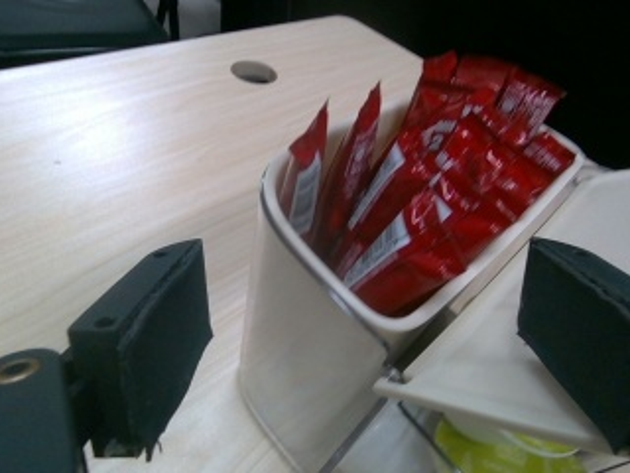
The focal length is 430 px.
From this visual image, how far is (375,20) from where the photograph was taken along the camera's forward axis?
1.088m

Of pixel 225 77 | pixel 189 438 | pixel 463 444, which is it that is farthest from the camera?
pixel 225 77

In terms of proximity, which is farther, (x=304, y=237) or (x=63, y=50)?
(x=63, y=50)

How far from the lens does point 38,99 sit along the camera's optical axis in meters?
0.352

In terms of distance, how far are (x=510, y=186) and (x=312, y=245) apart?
7.8cm

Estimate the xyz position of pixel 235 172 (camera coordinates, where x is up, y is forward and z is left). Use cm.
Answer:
(5.1, 34.4, 6.4)

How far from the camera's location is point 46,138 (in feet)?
1.058

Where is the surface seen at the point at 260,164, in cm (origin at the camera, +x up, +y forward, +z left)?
(6.0, 35.8, 4.5)

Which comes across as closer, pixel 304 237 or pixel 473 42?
pixel 304 237

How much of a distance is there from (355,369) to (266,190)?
0.060 meters

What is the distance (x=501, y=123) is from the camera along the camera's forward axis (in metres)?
0.178

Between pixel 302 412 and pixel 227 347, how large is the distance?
0.282 ft

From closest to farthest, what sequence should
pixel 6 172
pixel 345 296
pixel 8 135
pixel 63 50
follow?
pixel 345 296, pixel 6 172, pixel 8 135, pixel 63 50

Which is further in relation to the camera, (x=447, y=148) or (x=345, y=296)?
(x=447, y=148)

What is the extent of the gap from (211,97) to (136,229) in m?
0.180

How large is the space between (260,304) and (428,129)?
3.59 inches

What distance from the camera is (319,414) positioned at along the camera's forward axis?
0.157 metres

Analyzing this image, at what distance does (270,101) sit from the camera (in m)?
0.426

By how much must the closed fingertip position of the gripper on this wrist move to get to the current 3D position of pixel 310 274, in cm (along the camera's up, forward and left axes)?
(-0.3, 0.5, 1.3)

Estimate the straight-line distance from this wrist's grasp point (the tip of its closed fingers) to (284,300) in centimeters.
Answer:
3.6

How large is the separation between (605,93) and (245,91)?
0.679 metres

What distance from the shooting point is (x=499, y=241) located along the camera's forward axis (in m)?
0.140

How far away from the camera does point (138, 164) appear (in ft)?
1.069

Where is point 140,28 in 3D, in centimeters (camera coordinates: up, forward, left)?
(45.6, 94.1, 38.2)

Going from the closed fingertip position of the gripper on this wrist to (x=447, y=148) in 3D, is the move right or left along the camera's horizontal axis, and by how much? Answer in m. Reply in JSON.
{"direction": "right", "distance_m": 0.043}

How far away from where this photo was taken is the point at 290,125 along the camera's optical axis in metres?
0.406

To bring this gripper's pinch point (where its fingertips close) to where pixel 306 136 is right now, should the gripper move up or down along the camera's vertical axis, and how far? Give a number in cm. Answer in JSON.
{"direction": "up", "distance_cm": 3.6}
